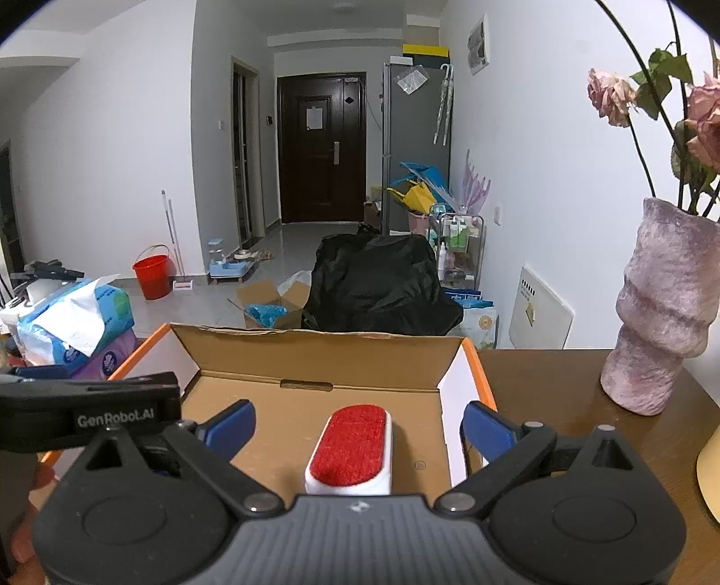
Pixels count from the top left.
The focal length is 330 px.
From where this photo was taken, how far away is the surface at (305, 345)? Answer: approximately 1.1 ft
At what distance from the camera does the surface at (263, 149) appear? Answer: approximately 11.2 ft
Say which is more distant from the camera: the surface at (167, 267) or the surface at (294, 140). Answer: the surface at (294, 140)
How far does the surface at (190, 301) lie from the point of view of this shot? Answer: approximately 7.4 ft
Estimate the camera's range to the surface at (250, 215). Answer: approximately 11.3 ft
